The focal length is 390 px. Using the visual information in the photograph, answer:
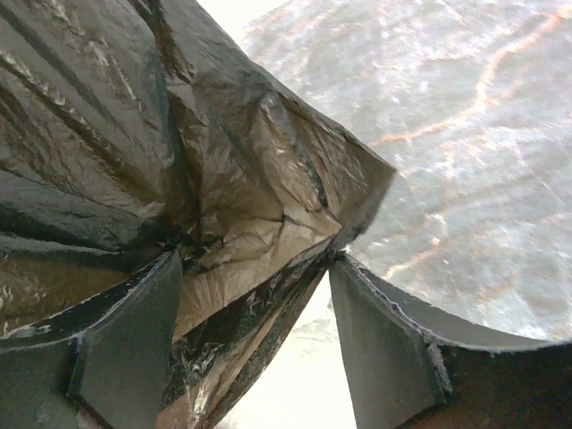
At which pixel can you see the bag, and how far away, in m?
[256, 224], 0.144 m

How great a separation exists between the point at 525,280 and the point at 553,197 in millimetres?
48

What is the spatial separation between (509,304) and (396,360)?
17.5cm

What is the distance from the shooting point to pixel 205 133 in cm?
13.3

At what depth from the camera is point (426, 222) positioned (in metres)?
0.260

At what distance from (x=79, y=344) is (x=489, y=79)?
27.8 cm

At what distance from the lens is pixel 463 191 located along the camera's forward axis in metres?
0.252

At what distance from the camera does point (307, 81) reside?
1.161 ft

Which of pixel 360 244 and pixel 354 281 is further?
pixel 360 244

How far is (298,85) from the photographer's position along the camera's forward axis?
35.9cm

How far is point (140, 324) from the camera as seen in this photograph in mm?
96

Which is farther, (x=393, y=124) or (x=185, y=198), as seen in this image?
(x=393, y=124)

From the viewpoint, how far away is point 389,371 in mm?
86

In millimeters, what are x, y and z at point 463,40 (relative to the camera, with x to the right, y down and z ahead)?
(122, -120, 274)

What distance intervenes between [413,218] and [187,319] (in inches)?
7.15

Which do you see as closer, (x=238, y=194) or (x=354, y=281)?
(x=354, y=281)

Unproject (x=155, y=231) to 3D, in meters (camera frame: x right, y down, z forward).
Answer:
(-0.046, 0.006, 0.131)

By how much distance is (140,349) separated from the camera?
0.317ft
